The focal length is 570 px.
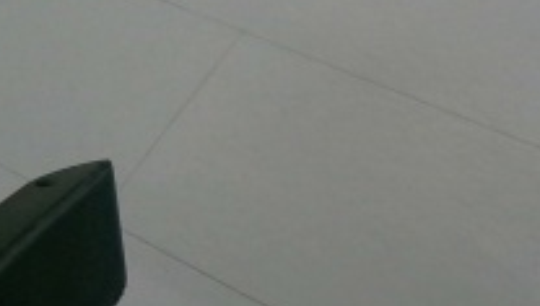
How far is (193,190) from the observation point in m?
0.20

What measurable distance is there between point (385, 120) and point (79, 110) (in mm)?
116

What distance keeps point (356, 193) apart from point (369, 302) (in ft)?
0.12

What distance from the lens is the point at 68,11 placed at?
0.25 m

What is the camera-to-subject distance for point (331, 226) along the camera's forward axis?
0.616 ft

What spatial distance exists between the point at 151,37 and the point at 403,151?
114 millimetres

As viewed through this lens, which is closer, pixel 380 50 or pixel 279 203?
pixel 279 203

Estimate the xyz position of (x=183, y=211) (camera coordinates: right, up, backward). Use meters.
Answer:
(-0.029, -0.020, -0.198)

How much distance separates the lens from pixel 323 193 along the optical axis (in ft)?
0.64

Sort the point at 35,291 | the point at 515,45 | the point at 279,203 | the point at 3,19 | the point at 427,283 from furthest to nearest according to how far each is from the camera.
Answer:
the point at 3,19
the point at 515,45
the point at 279,203
the point at 427,283
the point at 35,291

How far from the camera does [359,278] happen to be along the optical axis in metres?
0.18

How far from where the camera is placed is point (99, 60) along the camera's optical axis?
0.771 feet

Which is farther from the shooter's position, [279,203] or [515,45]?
[515,45]

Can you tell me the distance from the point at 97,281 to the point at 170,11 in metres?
0.18

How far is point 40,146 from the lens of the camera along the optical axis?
8.56 inches

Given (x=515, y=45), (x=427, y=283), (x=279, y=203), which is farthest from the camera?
(x=515, y=45)

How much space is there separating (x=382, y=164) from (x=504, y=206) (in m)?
0.04

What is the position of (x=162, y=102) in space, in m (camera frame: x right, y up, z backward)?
(-0.040, 0.019, -0.221)

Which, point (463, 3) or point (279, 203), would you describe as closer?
point (279, 203)

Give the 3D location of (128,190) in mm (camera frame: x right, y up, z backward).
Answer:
(-48, -13, -204)

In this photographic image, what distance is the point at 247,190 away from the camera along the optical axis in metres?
0.20

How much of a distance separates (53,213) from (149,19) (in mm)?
178

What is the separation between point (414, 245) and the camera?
18.1 centimetres
